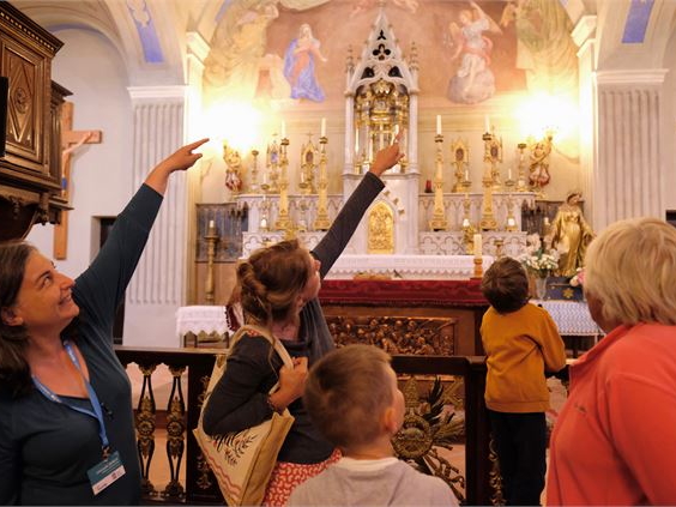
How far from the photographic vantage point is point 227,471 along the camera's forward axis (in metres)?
1.59

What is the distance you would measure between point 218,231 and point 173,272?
1.14 m

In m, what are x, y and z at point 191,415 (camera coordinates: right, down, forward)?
(-0.78, 0.86, 2.99)

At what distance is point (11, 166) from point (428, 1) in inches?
350

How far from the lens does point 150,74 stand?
9921 millimetres

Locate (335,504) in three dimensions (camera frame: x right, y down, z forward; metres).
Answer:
(-0.01, 0.54, 1.23)

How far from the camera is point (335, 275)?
838cm

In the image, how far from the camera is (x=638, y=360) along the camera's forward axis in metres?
1.12

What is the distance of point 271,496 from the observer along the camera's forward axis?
64.2 inches

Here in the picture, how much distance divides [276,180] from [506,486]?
26.1 ft

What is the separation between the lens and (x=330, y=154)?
1059 cm

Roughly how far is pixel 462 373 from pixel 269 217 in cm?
732

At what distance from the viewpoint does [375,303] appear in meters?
5.73

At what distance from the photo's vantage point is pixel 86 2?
34.2 feet

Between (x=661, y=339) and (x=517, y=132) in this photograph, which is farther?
(x=517, y=132)

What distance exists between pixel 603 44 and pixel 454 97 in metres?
2.50

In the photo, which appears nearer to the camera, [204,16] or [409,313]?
[409,313]

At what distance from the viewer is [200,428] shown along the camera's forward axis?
168cm

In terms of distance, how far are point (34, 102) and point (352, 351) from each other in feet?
12.5

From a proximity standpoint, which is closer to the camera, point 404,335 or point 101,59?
point 404,335

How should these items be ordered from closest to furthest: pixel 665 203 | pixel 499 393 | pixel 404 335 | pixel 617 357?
pixel 617 357, pixel 499 393, pixel 404 335, pixel 665 203

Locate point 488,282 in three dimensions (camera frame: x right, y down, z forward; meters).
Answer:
(0.72, 0.14, 2.72)

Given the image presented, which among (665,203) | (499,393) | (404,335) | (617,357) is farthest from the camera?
(665,203)
